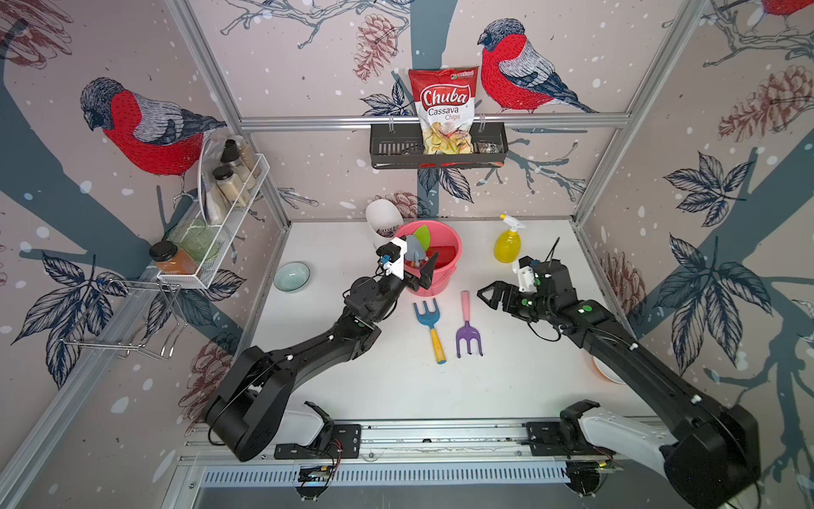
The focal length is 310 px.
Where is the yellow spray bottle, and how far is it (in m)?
(507, 246), 1.113 m
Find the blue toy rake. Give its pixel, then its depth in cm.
(430, 319), 93.6 cm
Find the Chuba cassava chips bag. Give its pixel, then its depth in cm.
(445, 100), 81.8 cm
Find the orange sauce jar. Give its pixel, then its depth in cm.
(179, 263), 62.3 cm
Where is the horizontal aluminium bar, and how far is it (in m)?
(369, 124), 0.925 m
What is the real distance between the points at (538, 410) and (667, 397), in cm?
41.9
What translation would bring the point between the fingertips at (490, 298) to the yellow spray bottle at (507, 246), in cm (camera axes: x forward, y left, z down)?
30.5, -13.3, -13.6
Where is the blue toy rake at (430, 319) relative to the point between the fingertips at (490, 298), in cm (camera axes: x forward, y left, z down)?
12.7, 15.1, 8.6
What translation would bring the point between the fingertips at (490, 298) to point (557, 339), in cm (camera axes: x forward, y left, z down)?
-15.5, -10.4, 6.1
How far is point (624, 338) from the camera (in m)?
0.51
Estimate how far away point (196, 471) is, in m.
0.71
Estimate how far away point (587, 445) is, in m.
0.63
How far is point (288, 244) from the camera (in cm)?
117.9
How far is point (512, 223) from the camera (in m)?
0.99
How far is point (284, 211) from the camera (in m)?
1.23
